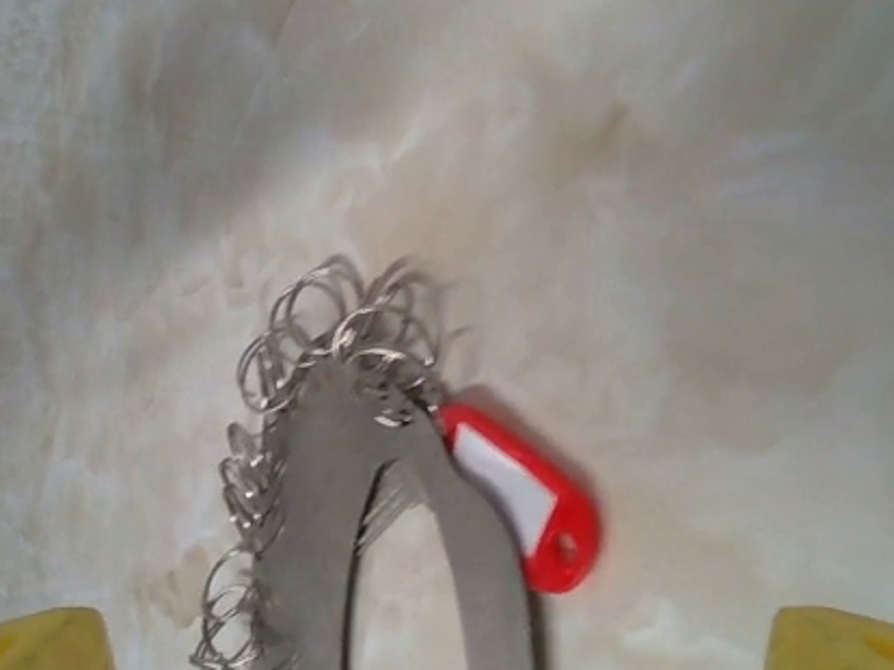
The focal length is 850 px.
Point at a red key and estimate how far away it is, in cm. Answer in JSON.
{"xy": [525, 511], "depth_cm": 16.7}
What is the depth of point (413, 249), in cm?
20.2
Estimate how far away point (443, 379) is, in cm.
19.2
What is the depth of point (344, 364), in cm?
22.3
